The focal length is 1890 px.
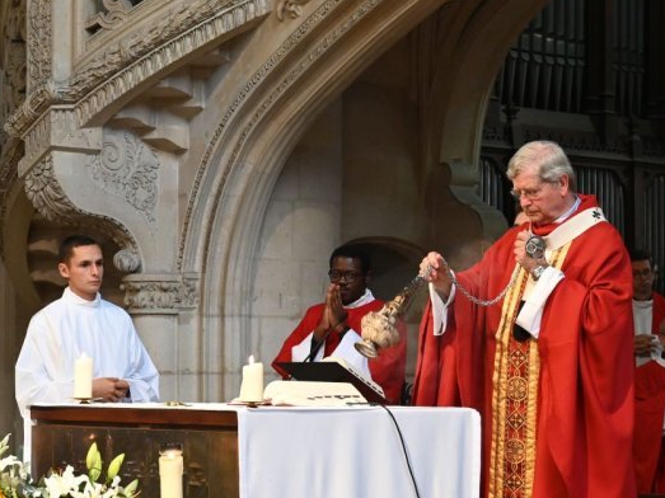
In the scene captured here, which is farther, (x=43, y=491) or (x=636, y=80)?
(x=636, y=80)

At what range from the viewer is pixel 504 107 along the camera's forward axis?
12.5 m

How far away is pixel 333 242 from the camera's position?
9.40 m

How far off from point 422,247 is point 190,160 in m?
1.56

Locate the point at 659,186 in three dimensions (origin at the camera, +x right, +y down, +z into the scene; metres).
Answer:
(2.32, -0.45, 13.46)

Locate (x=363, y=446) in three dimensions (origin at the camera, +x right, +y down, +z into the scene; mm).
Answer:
(81, 523, 4982)

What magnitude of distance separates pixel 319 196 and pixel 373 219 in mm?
460

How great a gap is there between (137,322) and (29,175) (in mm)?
842

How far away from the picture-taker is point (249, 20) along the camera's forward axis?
842 cm

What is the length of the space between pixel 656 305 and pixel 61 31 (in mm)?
3168

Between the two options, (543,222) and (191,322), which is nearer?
(543,222)

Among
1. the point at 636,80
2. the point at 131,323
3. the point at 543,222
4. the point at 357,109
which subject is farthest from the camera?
the point at 636,80

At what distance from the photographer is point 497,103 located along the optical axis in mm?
12481

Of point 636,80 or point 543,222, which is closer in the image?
point 543,222

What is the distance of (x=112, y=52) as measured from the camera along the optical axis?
28.0 ft

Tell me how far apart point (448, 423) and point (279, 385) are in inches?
19.2

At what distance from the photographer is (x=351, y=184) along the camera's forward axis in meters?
9.67

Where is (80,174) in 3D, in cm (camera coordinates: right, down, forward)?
(-115, -34, 862)

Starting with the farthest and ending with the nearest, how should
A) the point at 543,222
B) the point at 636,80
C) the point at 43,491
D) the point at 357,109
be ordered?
the point at 636,80, the point at 357,109, the point at 543,222, the point at 43,491

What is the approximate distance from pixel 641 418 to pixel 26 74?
3.68 meters

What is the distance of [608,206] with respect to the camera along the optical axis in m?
13.2

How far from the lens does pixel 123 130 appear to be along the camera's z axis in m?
8.80

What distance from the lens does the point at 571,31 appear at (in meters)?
13.3
